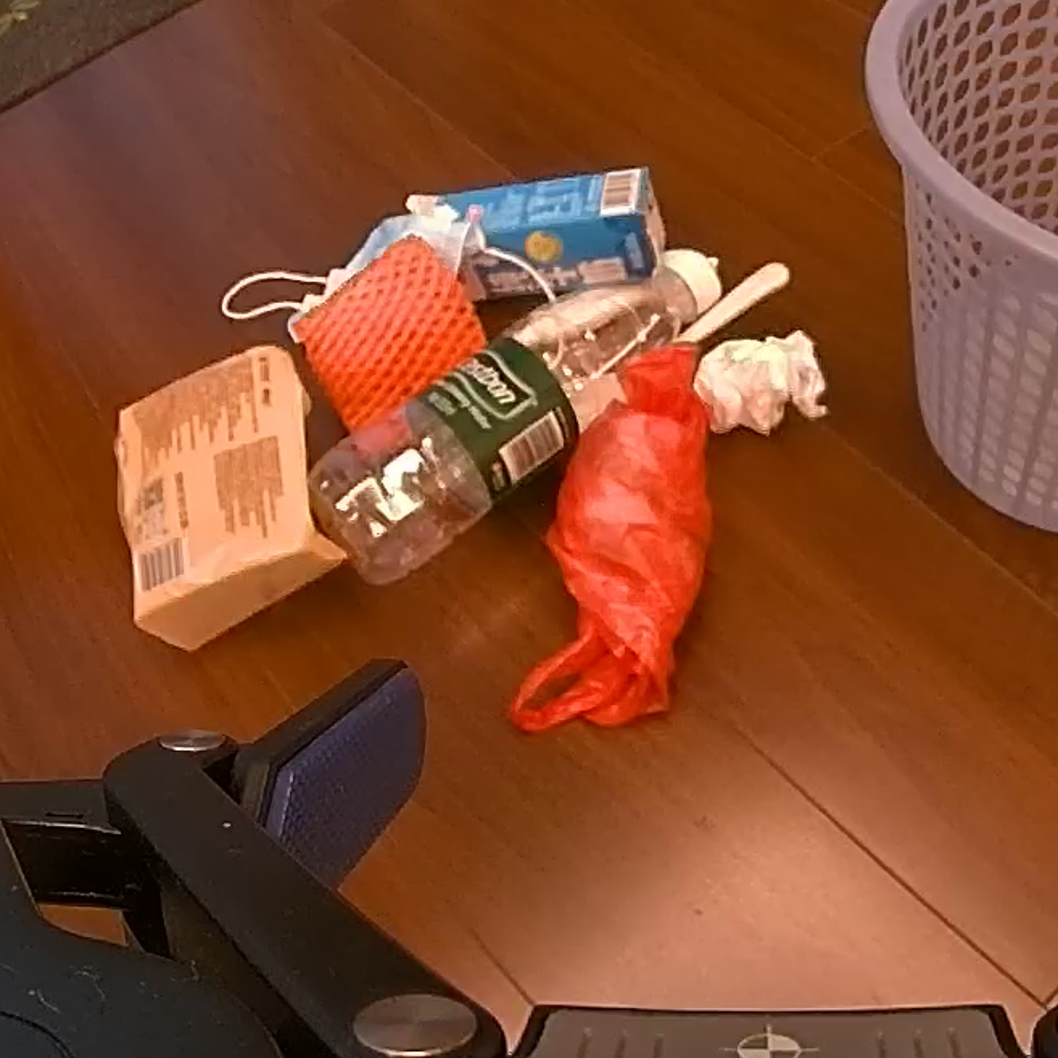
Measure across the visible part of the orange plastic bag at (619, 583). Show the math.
Real size: about 16.3 cm
Edge pixels: (589, 719), (674, 345)
Size in the image = sqrt((674 - 589)^2 + (719 - 345)^2) = 384 px
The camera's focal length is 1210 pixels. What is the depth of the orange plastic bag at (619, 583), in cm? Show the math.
Distance from the camera = focal length * real size / size in the image = 1210 * 16.3 / 384 = 51.4 cm
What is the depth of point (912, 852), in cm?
46.3
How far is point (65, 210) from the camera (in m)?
0.750
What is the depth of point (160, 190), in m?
0.745
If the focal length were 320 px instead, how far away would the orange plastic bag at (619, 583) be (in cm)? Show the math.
Distance from the camera = focal length * real size / size in the image = 320 * 16.3 / 384 = 13.6 cm
